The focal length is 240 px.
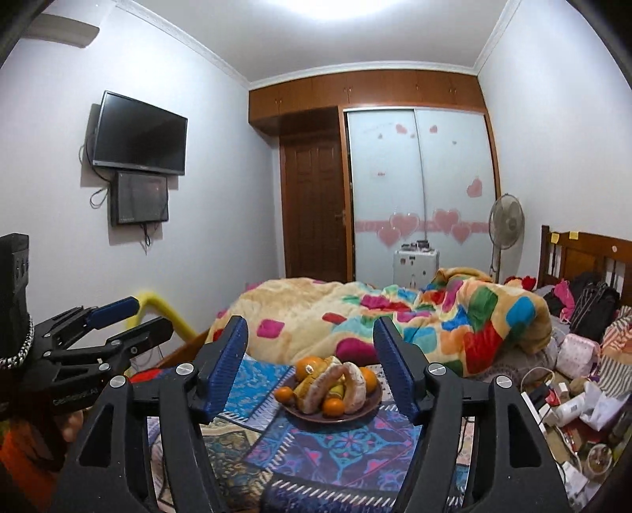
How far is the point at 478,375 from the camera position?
1.786ft

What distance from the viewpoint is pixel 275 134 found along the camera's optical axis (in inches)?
110.26

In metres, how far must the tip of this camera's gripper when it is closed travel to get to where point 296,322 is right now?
0.744

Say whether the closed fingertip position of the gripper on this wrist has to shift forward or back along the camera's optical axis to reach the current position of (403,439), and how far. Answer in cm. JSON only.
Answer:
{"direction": "forward", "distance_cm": 15.3}

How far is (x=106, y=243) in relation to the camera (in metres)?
0.964

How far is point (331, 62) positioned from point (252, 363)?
266.3 centimetres

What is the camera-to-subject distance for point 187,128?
4.879ft

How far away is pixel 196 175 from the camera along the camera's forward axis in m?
1.664

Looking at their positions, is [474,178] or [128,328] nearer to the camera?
[128,328]

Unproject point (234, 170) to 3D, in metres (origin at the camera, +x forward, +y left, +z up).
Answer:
(2.166, 0.722, 0.878)

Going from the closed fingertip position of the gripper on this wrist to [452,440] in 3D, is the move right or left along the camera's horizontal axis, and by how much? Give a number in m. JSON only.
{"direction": "right", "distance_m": 0.039}

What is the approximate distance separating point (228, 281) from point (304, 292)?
1.211m

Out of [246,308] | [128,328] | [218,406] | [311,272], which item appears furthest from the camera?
[311,272]

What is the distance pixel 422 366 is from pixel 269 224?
2.972 meters

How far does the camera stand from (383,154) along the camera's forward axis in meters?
2.066

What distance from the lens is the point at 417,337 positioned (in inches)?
27.46

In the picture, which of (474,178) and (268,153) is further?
(268,153)

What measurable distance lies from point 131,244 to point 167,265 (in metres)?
0.324

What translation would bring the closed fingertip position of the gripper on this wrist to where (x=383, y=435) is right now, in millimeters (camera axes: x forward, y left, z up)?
(173, -116, -238)

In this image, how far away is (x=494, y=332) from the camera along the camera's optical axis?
1.787 feet

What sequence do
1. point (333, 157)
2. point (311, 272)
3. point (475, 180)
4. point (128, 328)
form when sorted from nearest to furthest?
point (128, 328) < point (475, 180) < point (333, 157) < point (311, 272)

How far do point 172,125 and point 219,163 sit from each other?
70.2 centimetres

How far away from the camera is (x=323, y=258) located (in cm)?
300.9

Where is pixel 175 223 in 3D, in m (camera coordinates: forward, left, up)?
(1.488, 0.912, 0.262)

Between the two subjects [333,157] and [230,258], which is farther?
[333,157]

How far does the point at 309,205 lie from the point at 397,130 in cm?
141.2

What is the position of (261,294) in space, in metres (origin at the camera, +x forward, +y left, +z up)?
(1.029, 0.204, -0.139)
